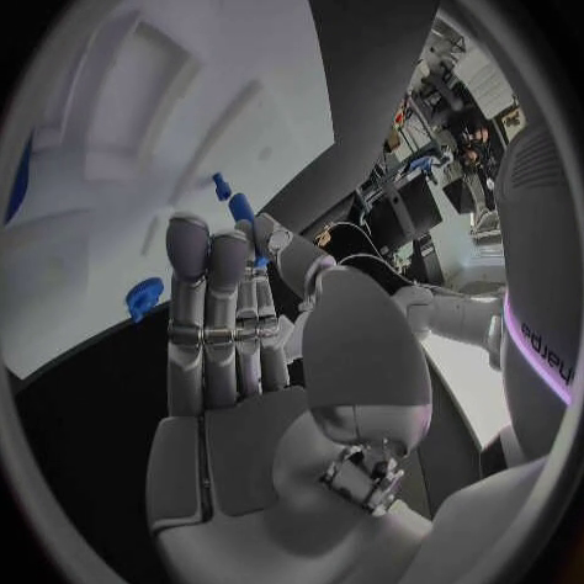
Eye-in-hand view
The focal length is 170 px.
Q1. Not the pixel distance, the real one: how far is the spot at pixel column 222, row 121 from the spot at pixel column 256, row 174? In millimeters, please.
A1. 83 mm

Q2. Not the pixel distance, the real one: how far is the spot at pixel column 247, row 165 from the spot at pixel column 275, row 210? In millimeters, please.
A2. 164 mm

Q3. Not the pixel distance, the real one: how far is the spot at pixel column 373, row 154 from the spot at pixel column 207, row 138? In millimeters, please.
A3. 403 mm

